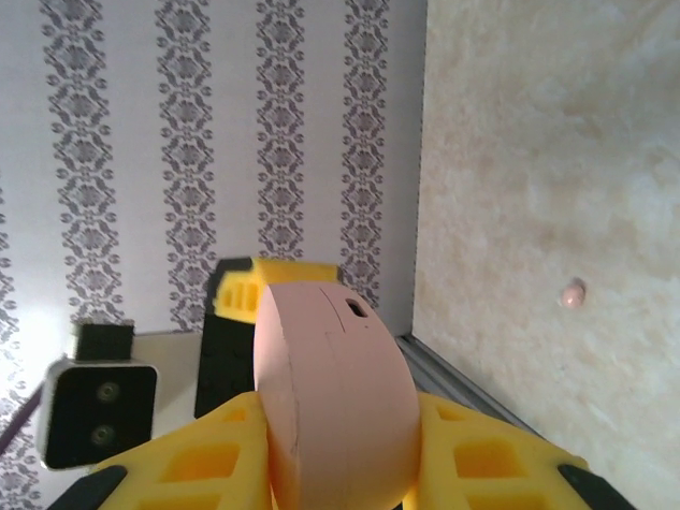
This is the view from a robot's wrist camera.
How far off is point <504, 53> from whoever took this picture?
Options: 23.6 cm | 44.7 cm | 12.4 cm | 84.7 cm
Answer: 44.7 cm
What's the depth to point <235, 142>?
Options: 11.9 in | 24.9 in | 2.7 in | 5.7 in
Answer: 24.9 in
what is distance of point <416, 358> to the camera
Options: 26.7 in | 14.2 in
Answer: 26.7 in
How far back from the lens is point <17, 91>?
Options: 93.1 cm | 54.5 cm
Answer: 54.5 cm
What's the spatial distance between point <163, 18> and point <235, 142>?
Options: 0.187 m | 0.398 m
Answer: 0.187 m
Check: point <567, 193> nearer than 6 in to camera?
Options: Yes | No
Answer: No
